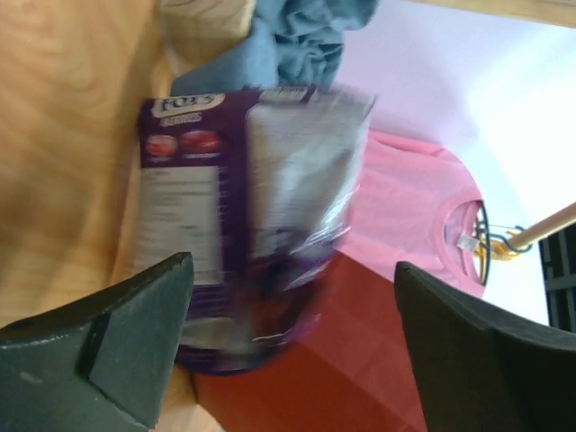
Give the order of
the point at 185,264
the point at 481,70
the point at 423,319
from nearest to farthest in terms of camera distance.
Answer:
the point at 423,319
the point at 185,264
the point at 481,70

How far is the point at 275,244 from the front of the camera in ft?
0.548

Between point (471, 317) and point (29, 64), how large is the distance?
151 mm

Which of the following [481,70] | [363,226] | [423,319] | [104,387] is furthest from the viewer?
[363,226]

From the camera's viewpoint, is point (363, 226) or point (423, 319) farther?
point (363, 226)

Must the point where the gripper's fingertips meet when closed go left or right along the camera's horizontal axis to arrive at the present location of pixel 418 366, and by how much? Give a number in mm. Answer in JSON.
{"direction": "right", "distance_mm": 43}

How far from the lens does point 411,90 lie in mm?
611

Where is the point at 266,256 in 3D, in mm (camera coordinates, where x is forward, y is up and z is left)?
(169, -18, 13)

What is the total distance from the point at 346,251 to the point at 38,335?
1.970ft

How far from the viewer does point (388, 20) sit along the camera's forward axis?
1.587 ft

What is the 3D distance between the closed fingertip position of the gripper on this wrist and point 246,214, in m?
0.037

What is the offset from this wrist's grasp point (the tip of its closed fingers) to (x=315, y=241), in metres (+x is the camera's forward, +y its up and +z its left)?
(0.017, 0.008, -0.011)

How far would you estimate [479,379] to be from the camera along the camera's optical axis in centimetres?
7.9

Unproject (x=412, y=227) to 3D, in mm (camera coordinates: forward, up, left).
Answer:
(683, -15, -232)

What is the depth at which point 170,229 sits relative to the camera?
17.9 centimetres

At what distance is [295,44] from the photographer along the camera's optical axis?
354 mm

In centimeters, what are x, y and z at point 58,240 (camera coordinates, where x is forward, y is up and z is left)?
(13.9, -0.9, 9.4)

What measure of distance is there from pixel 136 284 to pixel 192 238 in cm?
7.4

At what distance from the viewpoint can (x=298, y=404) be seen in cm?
27.8

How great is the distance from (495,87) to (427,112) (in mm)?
118

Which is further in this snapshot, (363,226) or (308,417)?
(363,226)

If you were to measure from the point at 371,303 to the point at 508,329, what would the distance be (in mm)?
254

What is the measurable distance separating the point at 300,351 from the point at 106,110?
0.724 ft

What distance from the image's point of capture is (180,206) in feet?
0.586

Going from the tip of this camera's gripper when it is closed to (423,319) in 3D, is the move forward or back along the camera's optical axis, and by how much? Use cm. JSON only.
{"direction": "back", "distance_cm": 3.6}

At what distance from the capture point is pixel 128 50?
0.578ft

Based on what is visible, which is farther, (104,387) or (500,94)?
(500,94)
